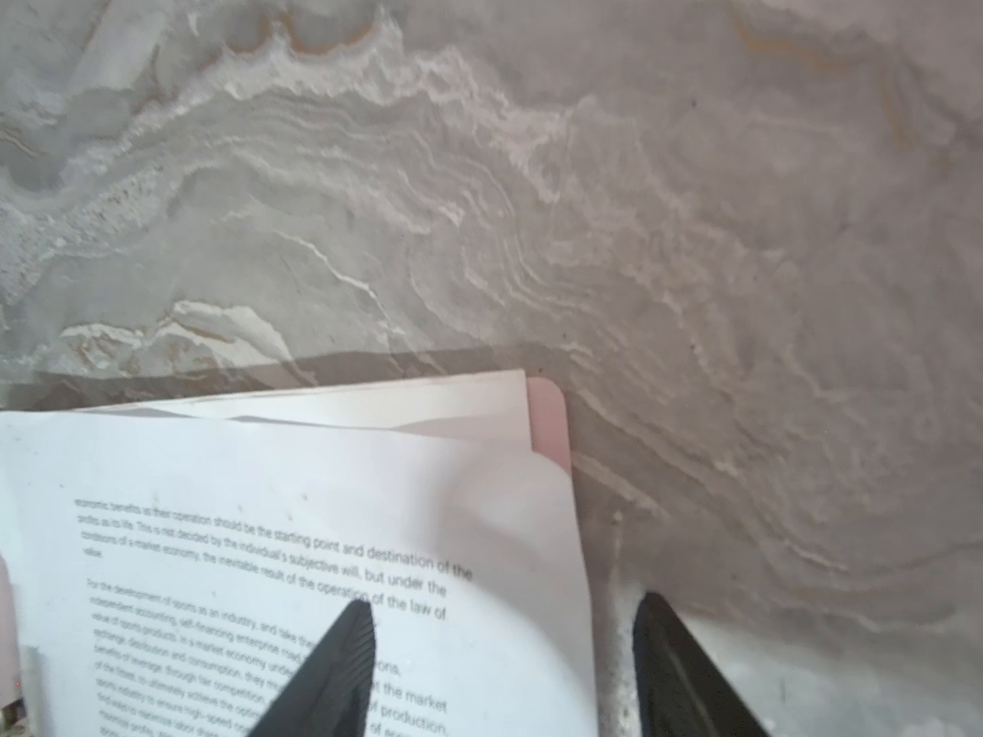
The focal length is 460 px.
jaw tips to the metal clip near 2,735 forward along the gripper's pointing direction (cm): 3
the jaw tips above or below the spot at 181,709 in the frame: above
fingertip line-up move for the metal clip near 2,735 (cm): left: 18 / down: 11
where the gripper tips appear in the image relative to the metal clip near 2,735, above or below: above
